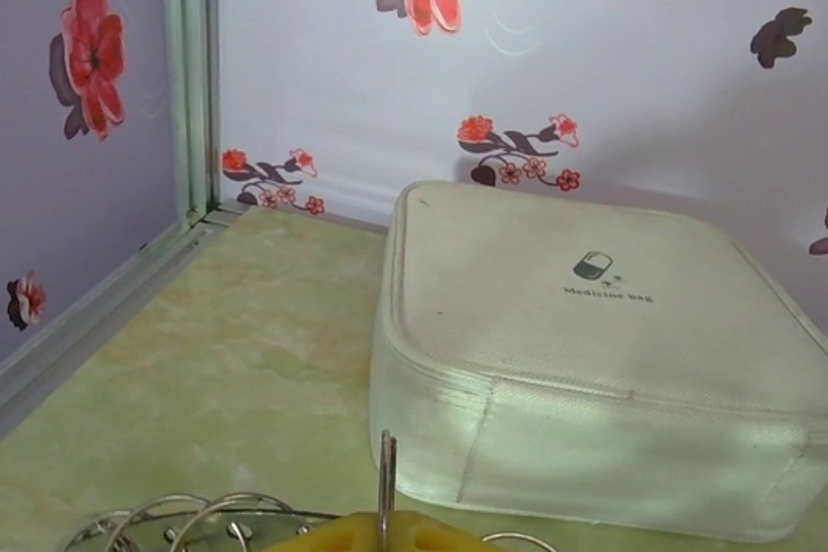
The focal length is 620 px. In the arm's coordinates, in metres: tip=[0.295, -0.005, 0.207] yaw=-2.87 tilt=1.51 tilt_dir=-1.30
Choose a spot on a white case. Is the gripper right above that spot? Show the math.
White case: at (587, 361)
Where the gripper would land: below the image
Offset right in the image ≈ 0.115 m
Offset up in the image ≈ 0.185 m
Image right, in the arm's axes = (cos(yaw), sin(yaw)) = (cos(-2.87), sin(-2.87)) = (-0.963, -0.268)
Image up, in the arm's axes = (-sin(yaw), cos(yaw)) = (0.268, -0.963)
Move = offset right × image right + offset up × image up = 0.115 × (-0.963, -0.268) + 0.185 × (0.268, -0.963) = (-0.061, -0.209) m
New position = tip + move = (0.295, -0.005) + (-0.061, -0.209) = (0.234, -0.214) m
Length of the move = √((-0.061)² + (-0.209)²) = 0.218 m
Lined up (within 0.02 m)? 0.218 ≥ 0.02, so no
